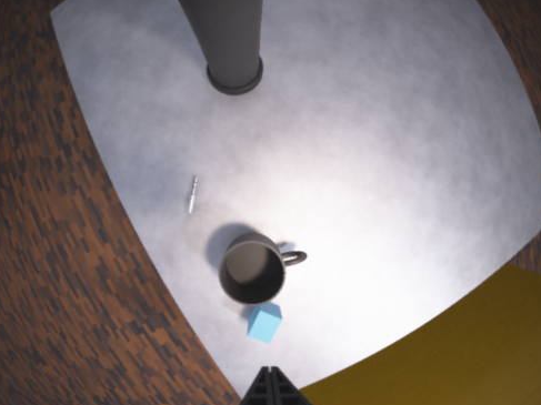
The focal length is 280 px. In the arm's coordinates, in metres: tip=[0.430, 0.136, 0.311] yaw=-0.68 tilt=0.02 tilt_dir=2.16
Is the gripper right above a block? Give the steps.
Block: pixel (264, 322)
Going straight down, the gripper lands at: (260, 254)
Gap right in the image ≈ 0.006 m
Gap up in the image ≈ -0.094 m
Image right, in the arm's axes = (cos(yaw), sin(yaw)) = (cos(-0.68), sin(-0.68)) = (0.778, -0.629)
Image up, in the arm's axes = (-sin(yaw), cos(yaw)) = (0.629, 0.778)
Move = gap right × image right + gap up × image up = 0.006 × (0.778, -0.629) + (-0.094) × (0.629, 0.778) = (-0.054, -0.077) m
Target = tip + move = (0.430, 0.136) + (-0.054, -0.077) = (0.376, 0.059) m
Length of the move = √((-0.054)² + (-0.077)²) = 0.094 m
Lined up (within 0.02 m)? 0.094 ≥ 0.02, so no
